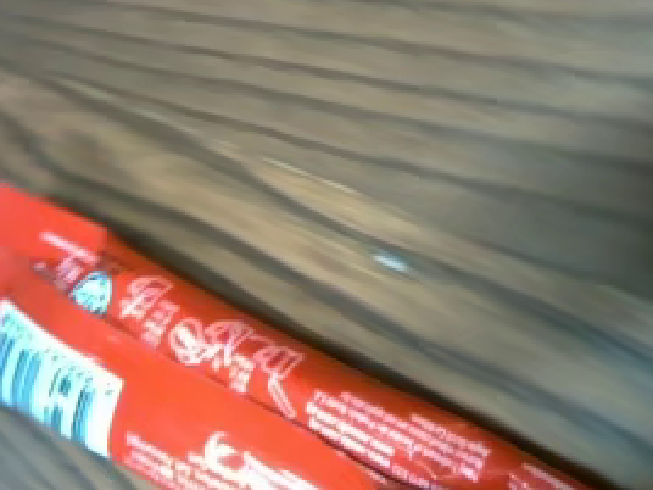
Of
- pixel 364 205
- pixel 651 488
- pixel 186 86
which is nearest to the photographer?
pixel 651 488

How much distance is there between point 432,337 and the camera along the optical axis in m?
0.10

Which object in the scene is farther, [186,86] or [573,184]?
[186,86]

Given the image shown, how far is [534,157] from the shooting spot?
98 millimetres

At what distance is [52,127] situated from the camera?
0.489 feet

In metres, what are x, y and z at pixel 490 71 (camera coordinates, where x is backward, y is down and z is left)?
(-0.102, -0.023, -0.022)

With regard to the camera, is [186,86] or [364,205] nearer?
[364,205]

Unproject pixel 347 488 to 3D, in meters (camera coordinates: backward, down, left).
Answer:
(-0.103, 0.032, -0.003)

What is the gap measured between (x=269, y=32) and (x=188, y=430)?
0.06m

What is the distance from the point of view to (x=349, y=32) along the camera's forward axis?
11.5 cm

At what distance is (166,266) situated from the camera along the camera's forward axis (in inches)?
5.15

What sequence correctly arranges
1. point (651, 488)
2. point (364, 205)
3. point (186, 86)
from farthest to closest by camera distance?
point (186, 86), point (364, 205), point (651, 488)

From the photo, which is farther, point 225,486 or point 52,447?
point 52,447

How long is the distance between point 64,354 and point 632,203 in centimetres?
9.2

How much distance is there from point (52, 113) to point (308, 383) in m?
0.08

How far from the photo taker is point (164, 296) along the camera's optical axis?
0.410 feet

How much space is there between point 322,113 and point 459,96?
0.02 m

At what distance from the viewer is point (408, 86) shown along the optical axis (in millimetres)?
109

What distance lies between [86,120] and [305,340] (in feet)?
0.20

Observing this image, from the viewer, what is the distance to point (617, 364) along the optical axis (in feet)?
0.29

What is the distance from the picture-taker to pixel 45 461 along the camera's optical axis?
0.14m

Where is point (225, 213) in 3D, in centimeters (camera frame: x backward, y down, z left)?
(-12.5, -0.5, 1.5)

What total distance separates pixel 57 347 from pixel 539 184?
83 mm
